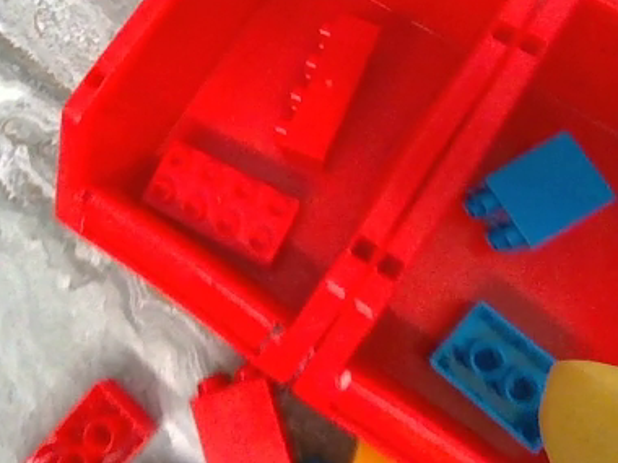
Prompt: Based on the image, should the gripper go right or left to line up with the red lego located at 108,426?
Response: left

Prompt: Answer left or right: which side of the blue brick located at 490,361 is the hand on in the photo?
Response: left

